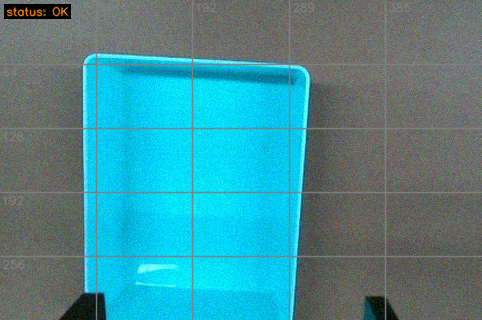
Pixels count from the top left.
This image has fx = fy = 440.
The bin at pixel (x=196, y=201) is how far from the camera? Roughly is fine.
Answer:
Maybe 553 millimeters.
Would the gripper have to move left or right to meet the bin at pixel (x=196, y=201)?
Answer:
It's left for the bin at pixel (x=196, y=201).
